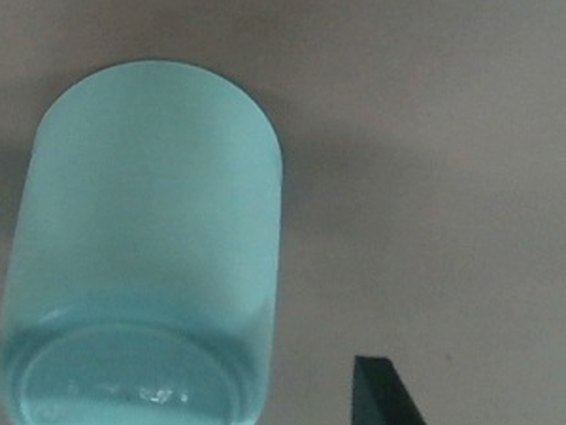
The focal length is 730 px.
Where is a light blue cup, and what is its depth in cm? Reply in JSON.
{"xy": [140, 291], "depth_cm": 13.5}
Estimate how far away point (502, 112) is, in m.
0.208
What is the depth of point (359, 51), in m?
0.200
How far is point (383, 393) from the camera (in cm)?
13.0
